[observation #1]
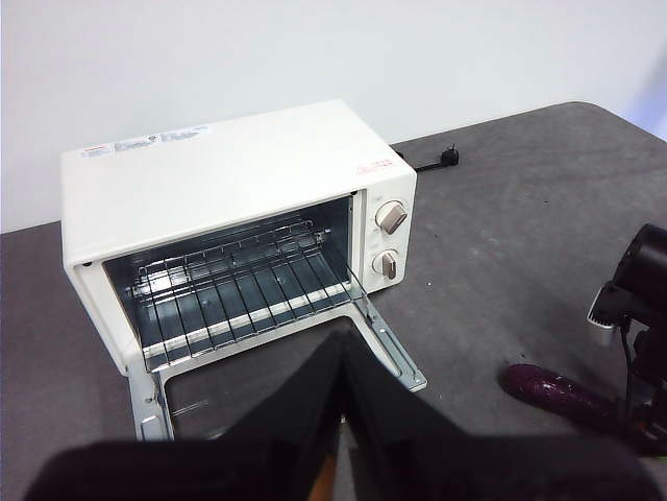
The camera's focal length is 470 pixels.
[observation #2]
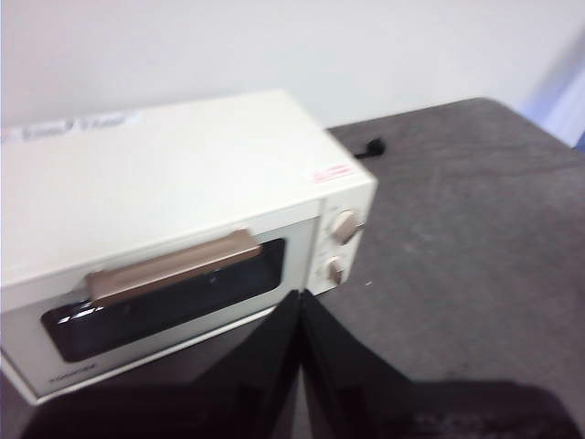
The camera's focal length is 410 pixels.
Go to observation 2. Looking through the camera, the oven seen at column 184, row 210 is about 357 millimetres away.
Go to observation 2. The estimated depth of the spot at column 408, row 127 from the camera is 918 millimetres.
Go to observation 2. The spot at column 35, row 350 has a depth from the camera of 348 millimetres.
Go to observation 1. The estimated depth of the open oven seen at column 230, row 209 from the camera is 466 millimetres.
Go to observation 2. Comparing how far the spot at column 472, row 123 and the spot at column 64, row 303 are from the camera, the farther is the spot at column 472, row 123.
